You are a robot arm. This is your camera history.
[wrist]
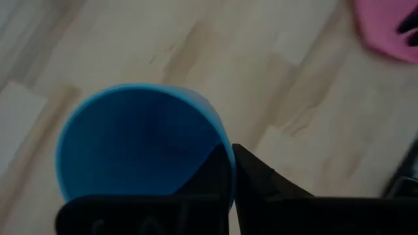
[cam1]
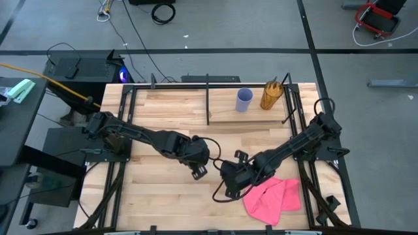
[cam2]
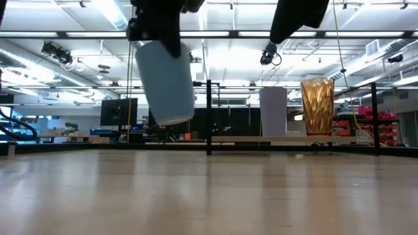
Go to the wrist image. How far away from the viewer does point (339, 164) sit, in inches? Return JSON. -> {"estimate_in": 11.0}
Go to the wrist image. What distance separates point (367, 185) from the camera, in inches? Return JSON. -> {"estimate_in": 11.3}
